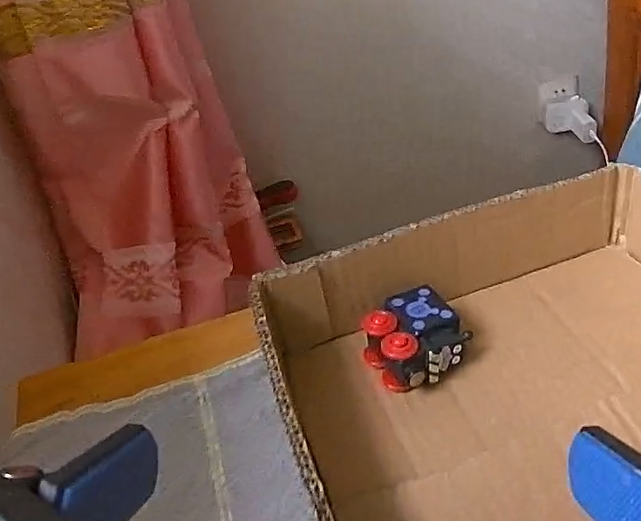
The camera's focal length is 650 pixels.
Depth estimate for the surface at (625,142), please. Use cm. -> Roughly 98.6 cm.
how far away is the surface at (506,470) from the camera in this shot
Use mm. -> Roughly 293 mm.
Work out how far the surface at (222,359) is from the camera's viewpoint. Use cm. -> Roughly 40.5 cm.
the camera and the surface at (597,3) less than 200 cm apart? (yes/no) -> Yes.
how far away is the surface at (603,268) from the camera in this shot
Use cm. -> Roughly 39.7 cm.
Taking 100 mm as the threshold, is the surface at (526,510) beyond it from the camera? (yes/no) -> Yes.
